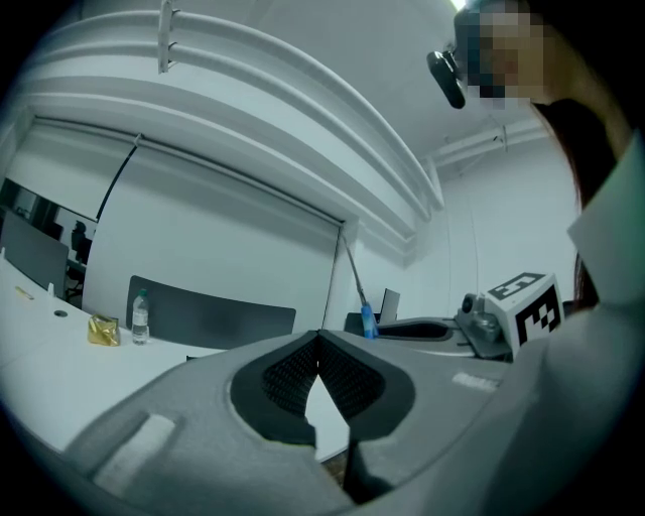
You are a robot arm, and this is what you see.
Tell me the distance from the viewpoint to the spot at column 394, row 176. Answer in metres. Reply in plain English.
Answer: 1.03 metres or so.
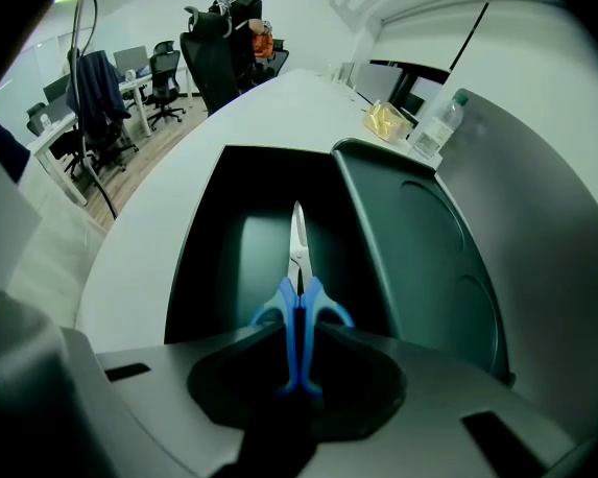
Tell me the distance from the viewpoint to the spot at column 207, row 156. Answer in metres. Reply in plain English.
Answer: 0.21 metres or so.
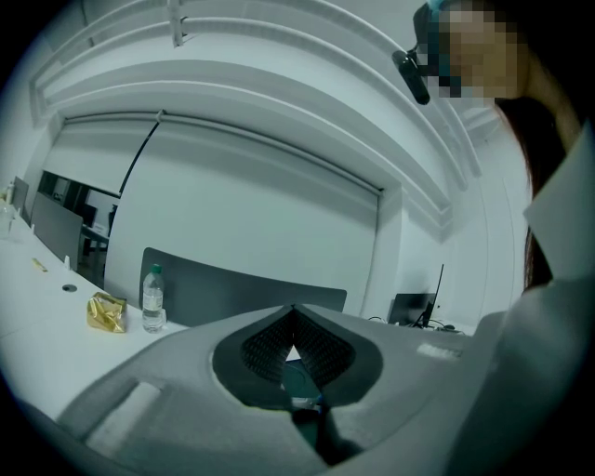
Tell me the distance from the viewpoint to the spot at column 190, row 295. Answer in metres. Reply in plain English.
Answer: 0.40 metres or so.
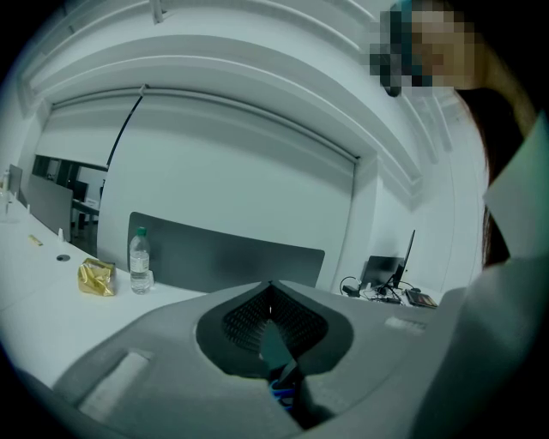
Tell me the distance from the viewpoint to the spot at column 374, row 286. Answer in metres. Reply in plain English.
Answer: 0.78 metres or so.
